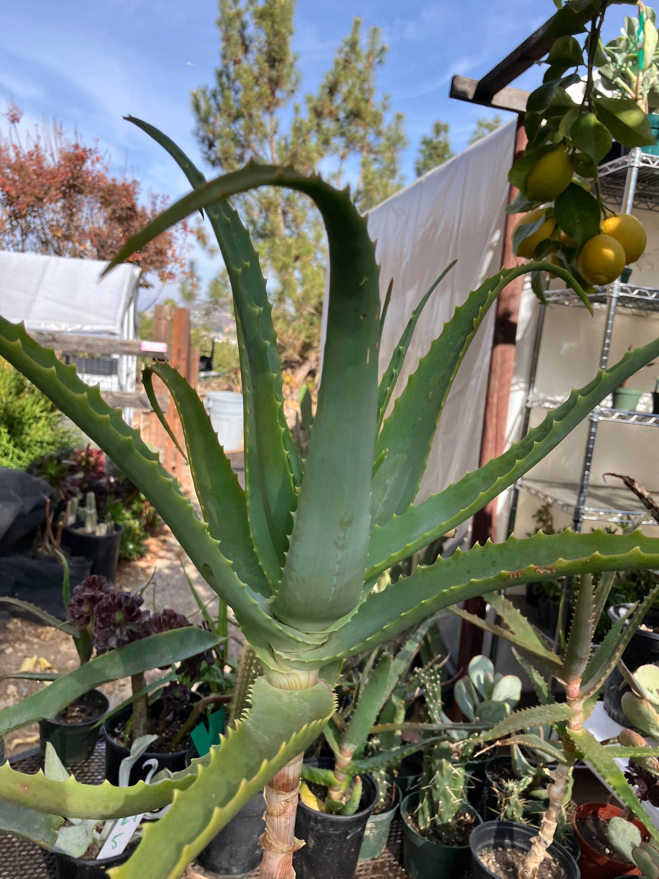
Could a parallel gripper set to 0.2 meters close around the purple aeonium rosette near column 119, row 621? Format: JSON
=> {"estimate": true}
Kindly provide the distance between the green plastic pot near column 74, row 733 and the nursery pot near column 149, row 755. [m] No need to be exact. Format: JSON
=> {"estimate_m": 0.2}
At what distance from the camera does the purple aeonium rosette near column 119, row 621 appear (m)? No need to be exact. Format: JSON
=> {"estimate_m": 1.3}
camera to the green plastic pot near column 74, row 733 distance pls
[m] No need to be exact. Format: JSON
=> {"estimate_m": 1.4}
